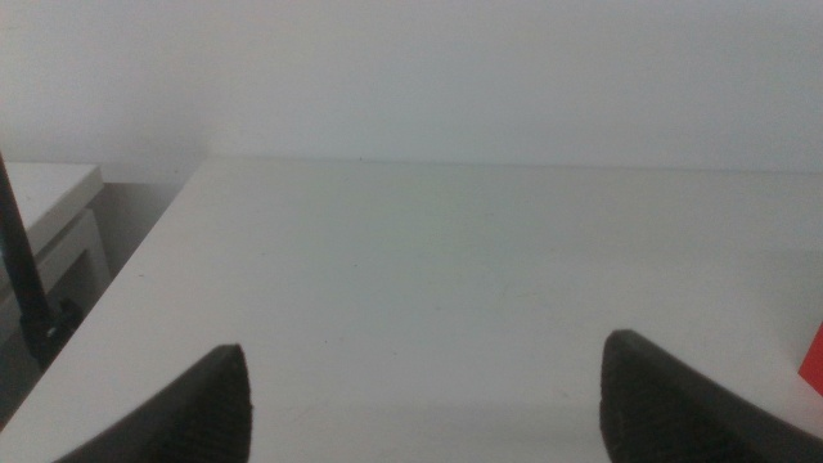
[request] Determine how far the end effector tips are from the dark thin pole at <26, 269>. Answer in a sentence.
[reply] The gap between the jaw tips and the dark thin pole at <26, 269> is about 38.3 cm.
